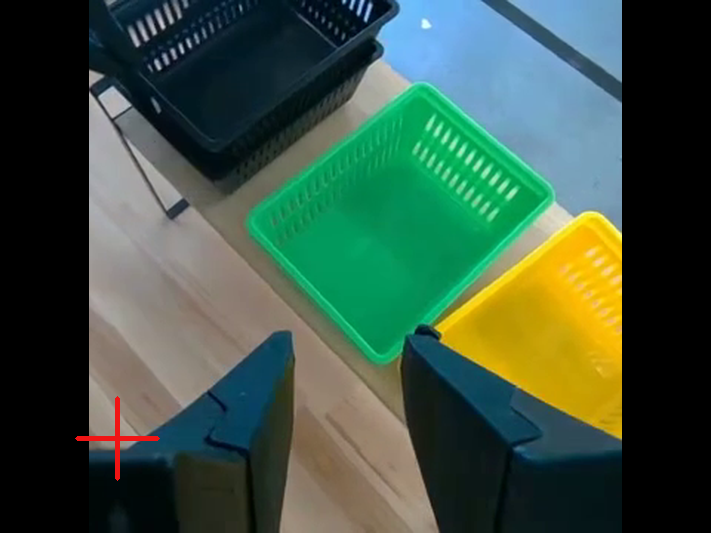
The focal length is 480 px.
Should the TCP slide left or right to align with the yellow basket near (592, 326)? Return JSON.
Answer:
{"value": "right"}
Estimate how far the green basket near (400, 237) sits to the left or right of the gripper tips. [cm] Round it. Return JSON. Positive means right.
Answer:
{"right_cm": 6}
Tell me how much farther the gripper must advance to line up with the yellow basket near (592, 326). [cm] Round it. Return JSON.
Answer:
{"value_cm": 19}
